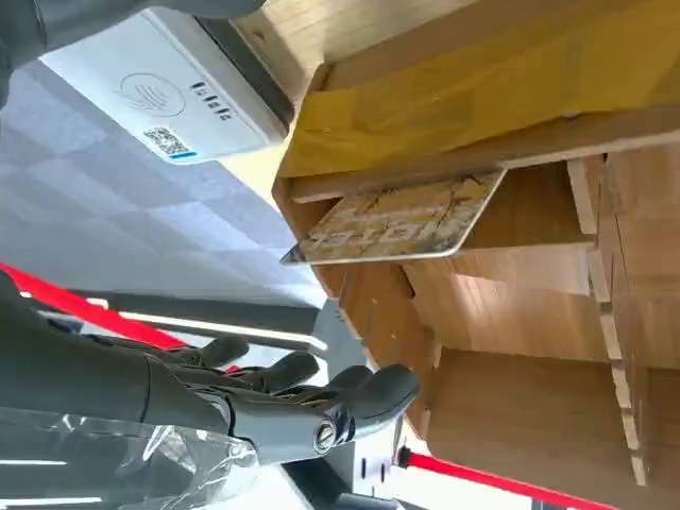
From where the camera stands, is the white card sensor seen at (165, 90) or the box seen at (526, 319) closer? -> white card sensor
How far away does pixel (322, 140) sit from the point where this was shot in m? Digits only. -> 0.174
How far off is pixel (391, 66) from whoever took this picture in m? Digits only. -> 0.176
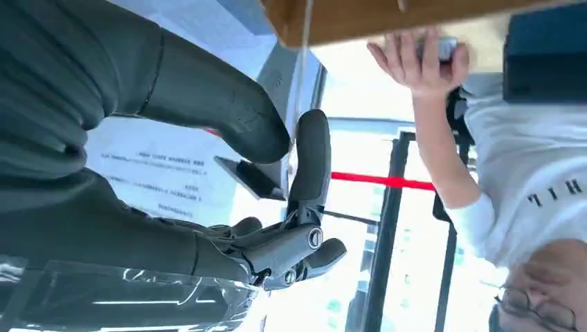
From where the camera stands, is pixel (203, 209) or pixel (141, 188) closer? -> pixel (203, 209)
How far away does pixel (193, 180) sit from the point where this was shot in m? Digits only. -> 2.724
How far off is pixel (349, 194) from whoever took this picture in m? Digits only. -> 3.112
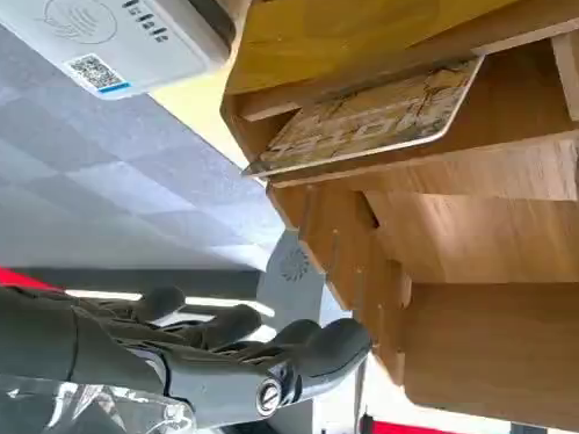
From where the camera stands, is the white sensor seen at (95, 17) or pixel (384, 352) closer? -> white sensor seen at (95, 17)
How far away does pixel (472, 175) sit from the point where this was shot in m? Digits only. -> 0.188
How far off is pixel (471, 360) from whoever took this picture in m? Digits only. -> 0.239
